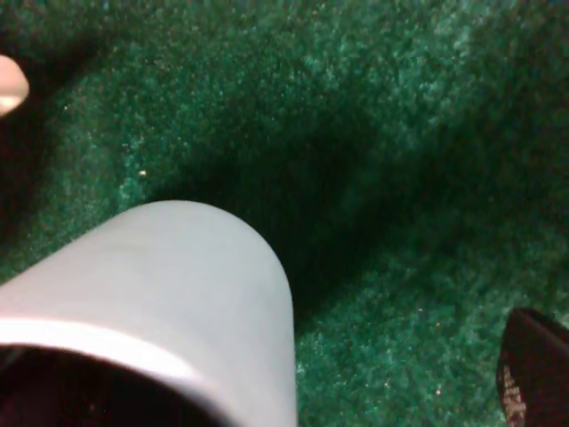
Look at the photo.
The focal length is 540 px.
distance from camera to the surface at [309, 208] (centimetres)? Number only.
17.7
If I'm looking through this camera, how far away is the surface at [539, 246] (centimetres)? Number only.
18.3
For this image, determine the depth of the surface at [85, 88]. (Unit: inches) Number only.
6.6
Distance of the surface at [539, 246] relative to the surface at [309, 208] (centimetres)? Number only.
7.9
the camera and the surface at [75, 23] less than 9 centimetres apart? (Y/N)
N
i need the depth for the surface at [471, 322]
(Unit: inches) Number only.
7.4
